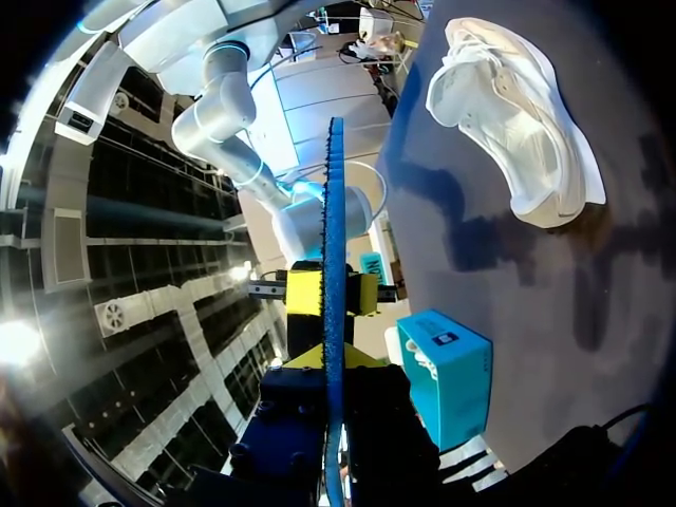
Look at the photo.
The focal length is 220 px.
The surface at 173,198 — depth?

449.8 cm

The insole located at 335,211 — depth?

8.0 cm

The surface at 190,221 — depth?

488.9 cm

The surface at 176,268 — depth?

441.8 cm

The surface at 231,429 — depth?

434.9 cm

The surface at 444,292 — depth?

59.5 cm

